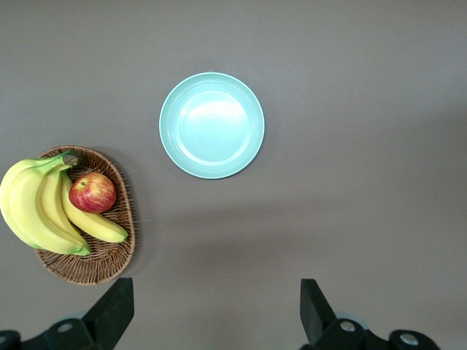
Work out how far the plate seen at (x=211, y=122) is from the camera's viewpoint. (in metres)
Roughly 0.546 metres.
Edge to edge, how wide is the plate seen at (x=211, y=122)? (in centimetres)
Maybe 19.9 centimetres.
